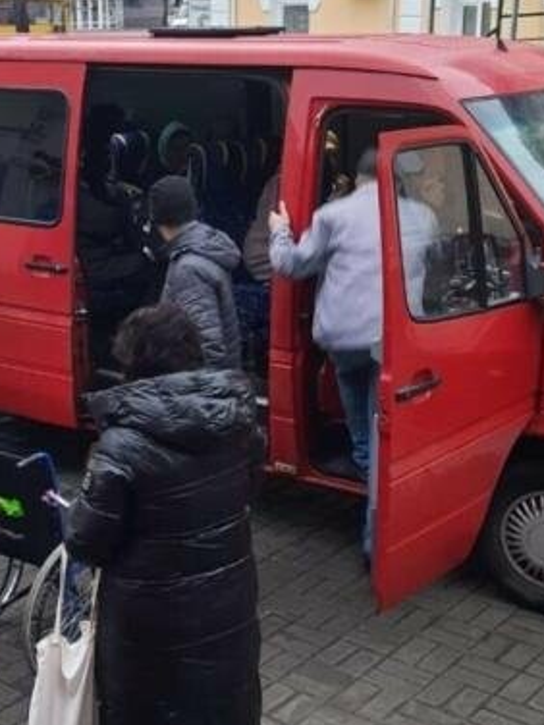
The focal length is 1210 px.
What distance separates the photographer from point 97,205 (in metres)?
6.60

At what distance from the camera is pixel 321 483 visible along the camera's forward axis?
226 inches

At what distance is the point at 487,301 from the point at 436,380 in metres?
0.53

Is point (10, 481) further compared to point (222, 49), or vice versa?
point (222, 49)

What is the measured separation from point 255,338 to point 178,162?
138cm

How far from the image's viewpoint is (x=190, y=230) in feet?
18.2

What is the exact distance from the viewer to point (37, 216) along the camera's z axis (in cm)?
622

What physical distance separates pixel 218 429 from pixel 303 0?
19700mm

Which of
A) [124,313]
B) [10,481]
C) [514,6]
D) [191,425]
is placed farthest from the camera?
[514,6]

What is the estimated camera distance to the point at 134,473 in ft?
10.2

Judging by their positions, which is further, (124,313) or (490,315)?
(124,313)

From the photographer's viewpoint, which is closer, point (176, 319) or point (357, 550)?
point (176, 319)

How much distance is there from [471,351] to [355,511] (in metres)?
1.87

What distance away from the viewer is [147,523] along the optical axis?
317cm

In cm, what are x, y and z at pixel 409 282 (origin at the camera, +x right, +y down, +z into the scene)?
(52, -31, 472)

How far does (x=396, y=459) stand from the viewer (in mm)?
4530

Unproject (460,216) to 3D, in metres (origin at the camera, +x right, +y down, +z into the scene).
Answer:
(0.76, -0.60, 5.07)

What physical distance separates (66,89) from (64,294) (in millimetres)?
1040

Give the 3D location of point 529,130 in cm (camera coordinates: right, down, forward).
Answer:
(111, -101, 539)

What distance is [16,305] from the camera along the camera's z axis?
20.8 feet

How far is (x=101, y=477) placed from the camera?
3.12 meters

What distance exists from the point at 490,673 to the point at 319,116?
8.11 ft

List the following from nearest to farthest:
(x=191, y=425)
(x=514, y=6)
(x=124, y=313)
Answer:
(x=191, y=425)
(x=124, y=313)
(x=514, y=6)
